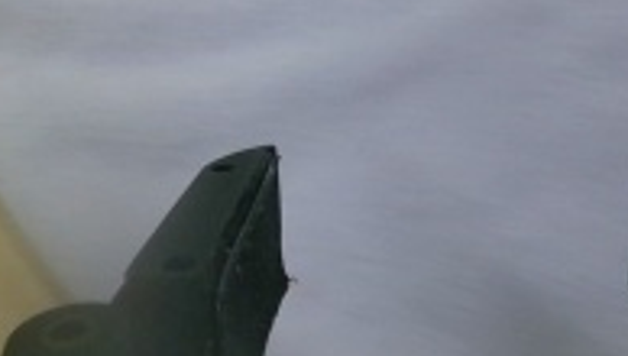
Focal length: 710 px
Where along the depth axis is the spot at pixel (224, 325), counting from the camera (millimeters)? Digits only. 73
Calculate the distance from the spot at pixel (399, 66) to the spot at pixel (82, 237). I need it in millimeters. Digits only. 94
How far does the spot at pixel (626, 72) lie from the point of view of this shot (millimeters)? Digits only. 177
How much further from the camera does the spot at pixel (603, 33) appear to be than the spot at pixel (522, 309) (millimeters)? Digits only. 32
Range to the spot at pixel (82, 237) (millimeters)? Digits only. 187
